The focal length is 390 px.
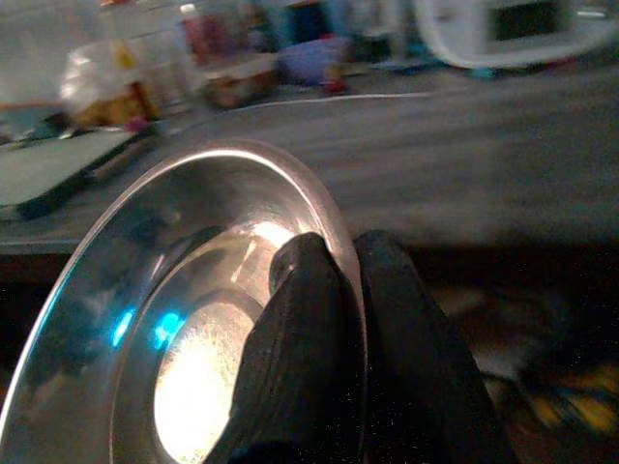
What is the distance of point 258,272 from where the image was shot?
142mm

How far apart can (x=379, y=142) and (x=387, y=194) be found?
0.389 feet

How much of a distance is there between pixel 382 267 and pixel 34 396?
15.8 centimetres

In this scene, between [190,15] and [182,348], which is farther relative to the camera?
[190,15]

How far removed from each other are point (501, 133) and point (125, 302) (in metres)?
0.336

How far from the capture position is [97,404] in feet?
0.522

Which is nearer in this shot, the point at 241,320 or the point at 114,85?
the point at 241,320

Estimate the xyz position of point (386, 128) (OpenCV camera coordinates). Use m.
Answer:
(0.086, -0.113, 0.440)

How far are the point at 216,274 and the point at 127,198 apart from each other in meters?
0.052

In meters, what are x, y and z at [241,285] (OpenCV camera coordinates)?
(-0.026, 0.022, 0.147)

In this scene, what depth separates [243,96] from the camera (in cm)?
65.6

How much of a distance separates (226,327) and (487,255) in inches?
7.09

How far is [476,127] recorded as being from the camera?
38.2 cm

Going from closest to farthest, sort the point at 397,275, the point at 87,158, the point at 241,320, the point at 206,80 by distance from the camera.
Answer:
the point at 397,275 → the point at 241,320 → the point at 87,158 → the point at 206,80

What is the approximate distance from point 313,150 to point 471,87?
0.226 m

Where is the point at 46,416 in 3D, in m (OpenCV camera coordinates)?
(-0.103, 0.074, 0.152)

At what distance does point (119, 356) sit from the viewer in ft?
0.548

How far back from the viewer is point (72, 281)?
0.170m

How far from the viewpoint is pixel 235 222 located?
15.7 cm

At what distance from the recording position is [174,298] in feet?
0.553

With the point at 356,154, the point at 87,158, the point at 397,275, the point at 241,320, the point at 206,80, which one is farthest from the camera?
the point at 206,80

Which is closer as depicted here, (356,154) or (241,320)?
(241,320)

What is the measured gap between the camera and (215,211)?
16.0 centimetres
